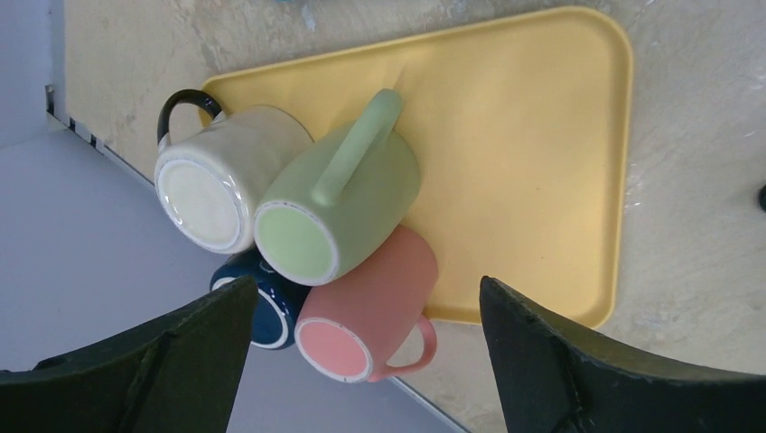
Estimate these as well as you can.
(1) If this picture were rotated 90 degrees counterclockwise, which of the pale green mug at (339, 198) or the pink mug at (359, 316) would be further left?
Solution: the pale green mug
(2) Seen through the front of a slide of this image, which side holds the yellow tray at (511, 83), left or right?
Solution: right
